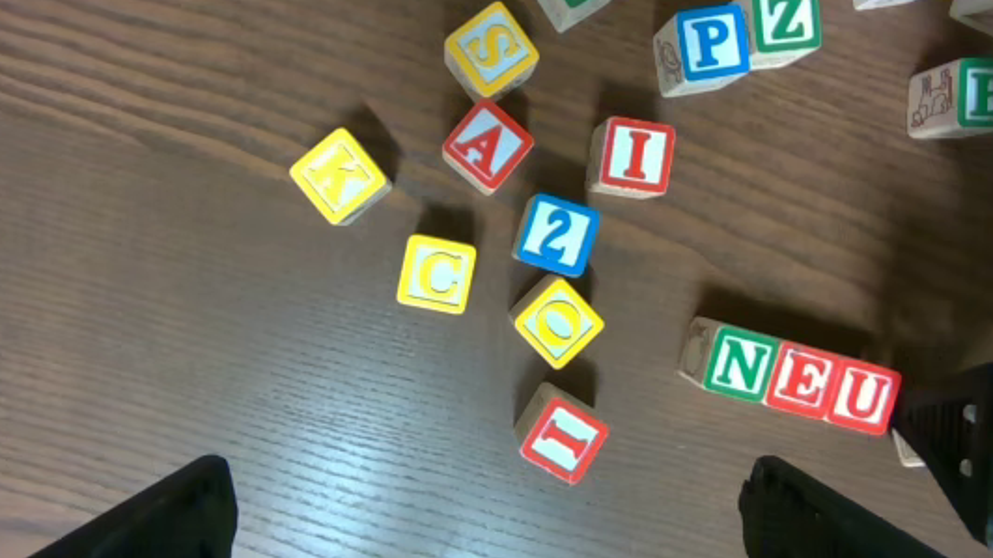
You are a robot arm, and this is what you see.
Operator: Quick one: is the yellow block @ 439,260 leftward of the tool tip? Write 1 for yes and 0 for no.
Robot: 1
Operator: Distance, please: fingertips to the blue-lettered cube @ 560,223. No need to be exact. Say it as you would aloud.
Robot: Eighteen centimetres.
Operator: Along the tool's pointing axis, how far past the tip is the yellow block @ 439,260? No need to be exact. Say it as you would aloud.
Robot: Sixteen centimetres.
